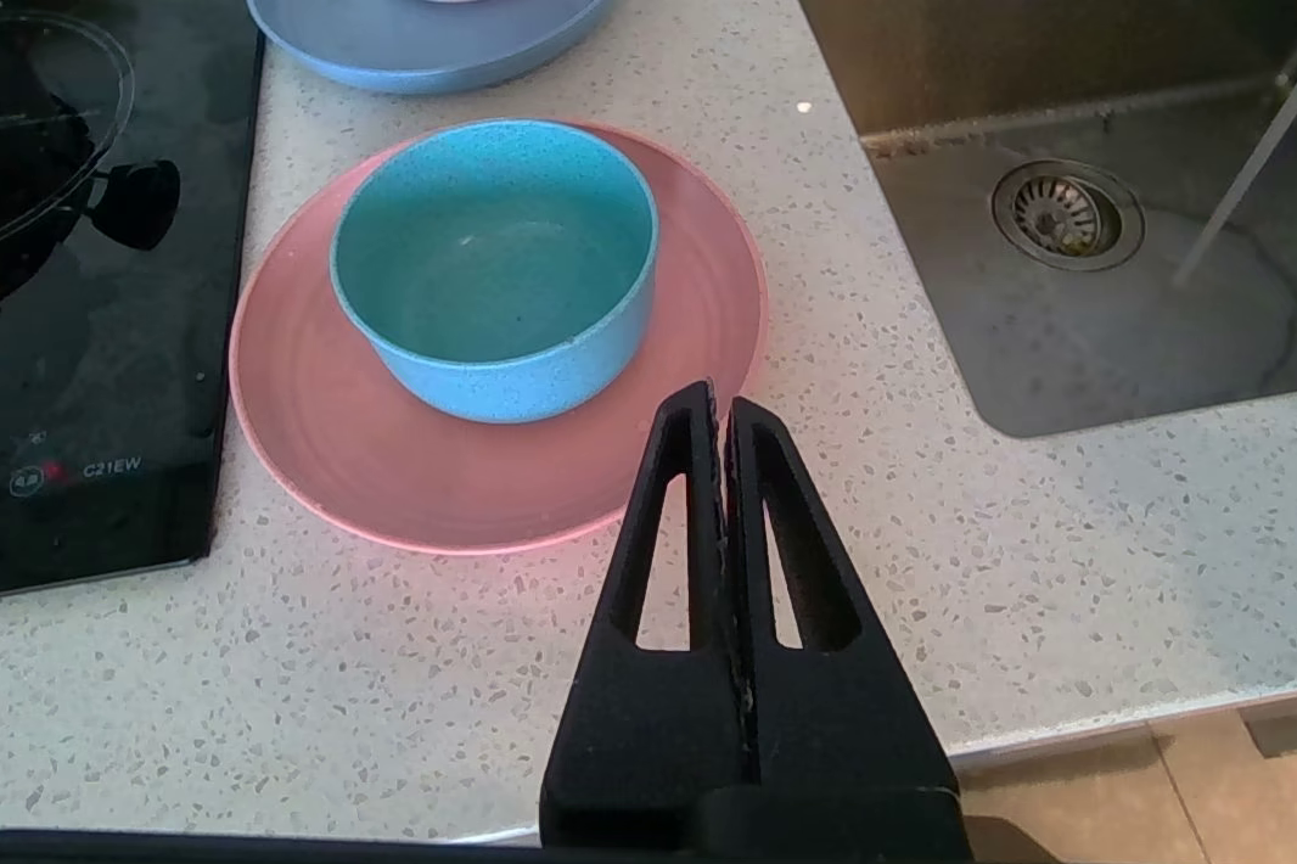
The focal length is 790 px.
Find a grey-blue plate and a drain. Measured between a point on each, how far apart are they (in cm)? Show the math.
Grey-blue plate: at (403, 46), depth ≈ 34.5 cm
Drain: at (1067, 211), depth ≈ 55.9 cm
Difference in the image plane ≈ 40.9 cm
Depth difference = 55.9 - 34.5 = 21.4 cm
Straight-line distance = √(difference in the image plane² + depth difference²) = √(40.9² + 21.4²) = 46.2 cm
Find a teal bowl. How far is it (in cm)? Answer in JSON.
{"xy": [494, 245], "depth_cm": 27.3}
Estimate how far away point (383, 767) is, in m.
0.212
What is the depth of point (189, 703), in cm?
22.2
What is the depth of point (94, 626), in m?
0.234
